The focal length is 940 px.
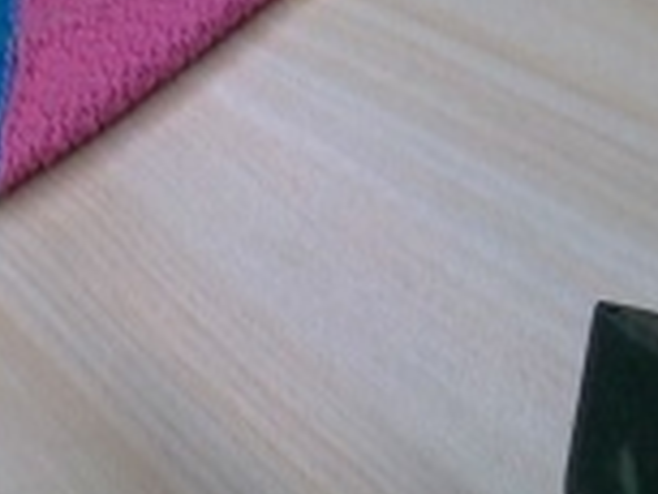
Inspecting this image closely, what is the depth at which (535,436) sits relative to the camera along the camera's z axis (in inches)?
5.32

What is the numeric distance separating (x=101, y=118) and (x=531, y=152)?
73 mm

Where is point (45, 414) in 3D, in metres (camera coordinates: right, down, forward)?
(-0.045, 0.026, 0.141)

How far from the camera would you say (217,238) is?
0.156 m

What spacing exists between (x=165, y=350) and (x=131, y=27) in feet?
0.210

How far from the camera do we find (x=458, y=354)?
142 millimetres

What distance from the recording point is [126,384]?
0.143 meters

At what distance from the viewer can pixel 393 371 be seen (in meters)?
0.141

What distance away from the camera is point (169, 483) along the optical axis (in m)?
0.135

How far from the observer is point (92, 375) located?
0.144m

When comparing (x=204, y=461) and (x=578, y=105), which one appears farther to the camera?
(x=578, y=105)

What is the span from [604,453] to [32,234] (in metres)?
0.103

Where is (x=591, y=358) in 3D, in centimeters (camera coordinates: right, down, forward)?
(2.5, 1.1, 9.7)

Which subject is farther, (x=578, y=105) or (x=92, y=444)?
(x=578, y=105)

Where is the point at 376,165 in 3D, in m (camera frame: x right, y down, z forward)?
(0.007, -0.013, 0.160)

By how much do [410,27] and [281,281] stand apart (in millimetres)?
56

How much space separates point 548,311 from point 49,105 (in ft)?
0.298

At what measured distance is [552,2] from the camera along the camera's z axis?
17.5 cm

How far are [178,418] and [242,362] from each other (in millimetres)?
13

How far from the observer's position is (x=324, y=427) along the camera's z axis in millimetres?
138
